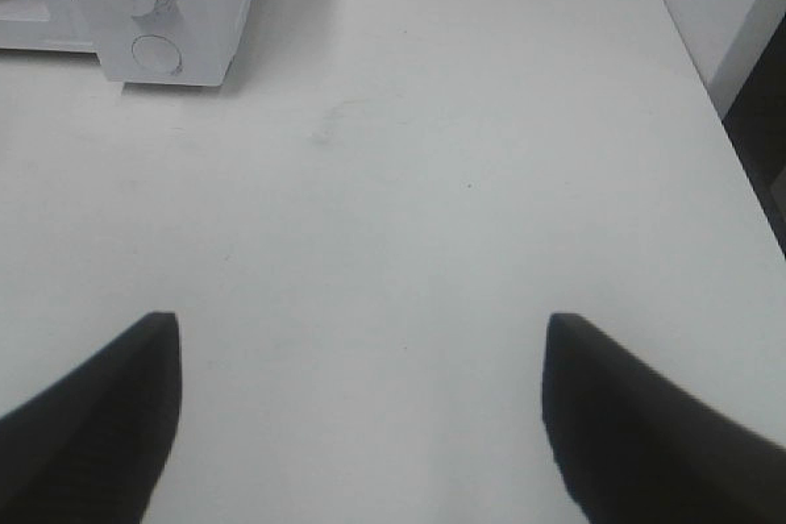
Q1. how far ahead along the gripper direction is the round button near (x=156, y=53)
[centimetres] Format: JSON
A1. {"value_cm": 40.2}

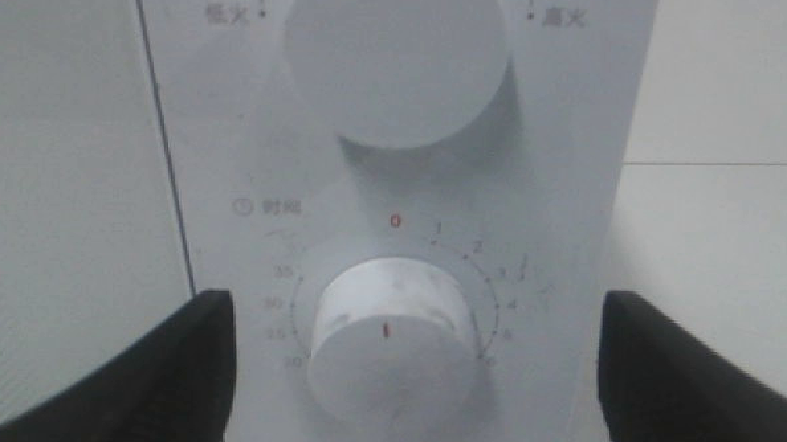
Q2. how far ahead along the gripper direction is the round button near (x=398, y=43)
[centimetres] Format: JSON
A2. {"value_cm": 0.5}

